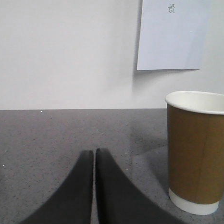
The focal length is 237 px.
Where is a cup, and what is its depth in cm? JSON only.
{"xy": [203, 149], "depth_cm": 24.7}
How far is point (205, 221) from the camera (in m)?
0.263
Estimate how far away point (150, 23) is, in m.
0.575
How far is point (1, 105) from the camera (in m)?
0.642
